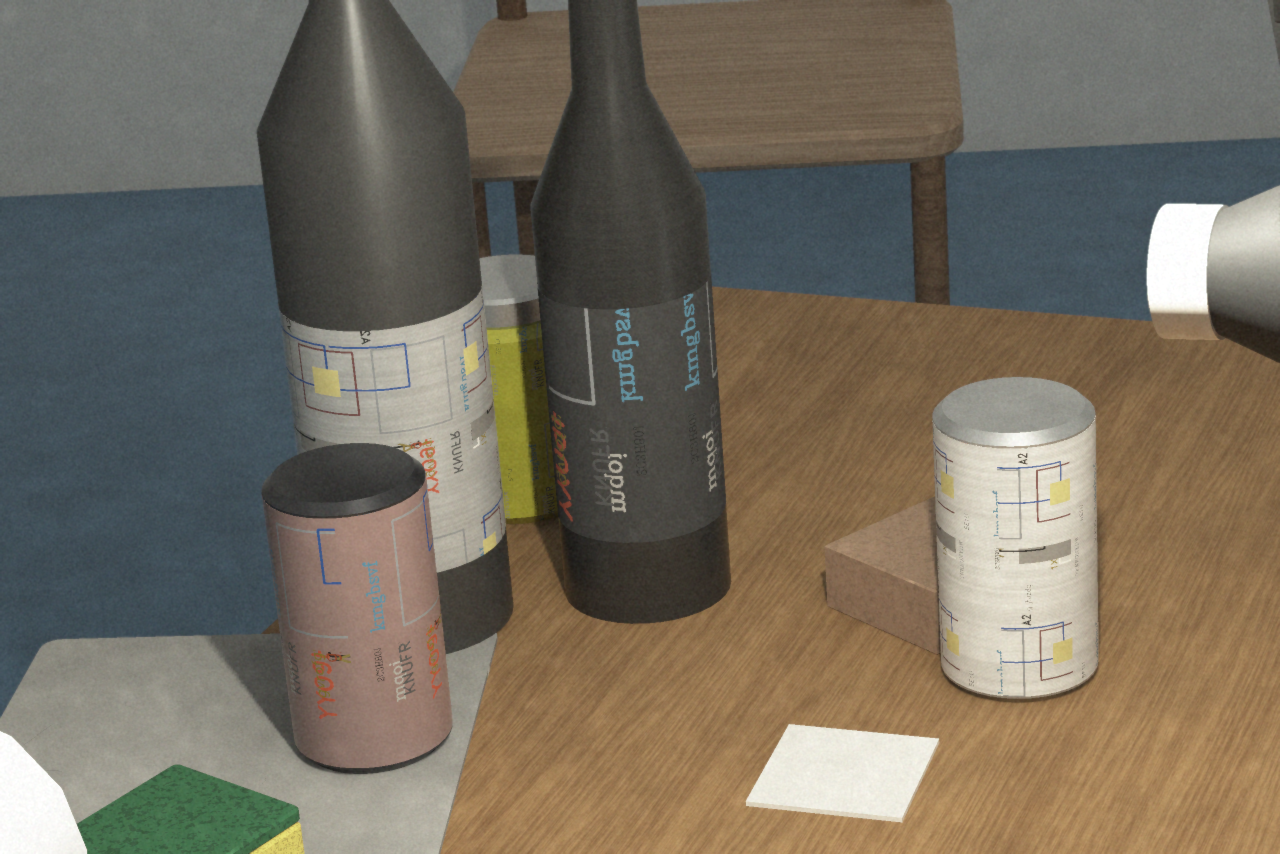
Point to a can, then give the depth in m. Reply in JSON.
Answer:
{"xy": [1016, 538], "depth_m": 1.215}

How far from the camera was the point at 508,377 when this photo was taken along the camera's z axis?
1.41 metres

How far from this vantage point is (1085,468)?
47.92 inches

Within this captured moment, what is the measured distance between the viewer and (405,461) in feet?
3.98

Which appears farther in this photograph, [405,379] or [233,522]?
[233,522]

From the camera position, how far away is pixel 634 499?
1316 mm

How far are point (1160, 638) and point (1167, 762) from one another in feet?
0.35

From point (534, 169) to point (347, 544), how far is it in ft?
4.29

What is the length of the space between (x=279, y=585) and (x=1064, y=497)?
0.32m

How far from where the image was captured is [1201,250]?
656mm

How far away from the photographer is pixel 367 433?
1.28m

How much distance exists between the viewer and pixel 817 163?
2.45m

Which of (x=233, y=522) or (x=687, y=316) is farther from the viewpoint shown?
(x=233, y=522)

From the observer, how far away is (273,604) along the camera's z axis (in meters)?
2.76

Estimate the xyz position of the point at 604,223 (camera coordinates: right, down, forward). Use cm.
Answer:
(-1.5, -8.6, 126.7)

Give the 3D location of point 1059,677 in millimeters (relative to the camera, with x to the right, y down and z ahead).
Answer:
(173, 103, 1243)

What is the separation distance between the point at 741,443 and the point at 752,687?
25.8cm

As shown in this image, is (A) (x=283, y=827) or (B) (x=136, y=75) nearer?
(A) (x=283, y=827)
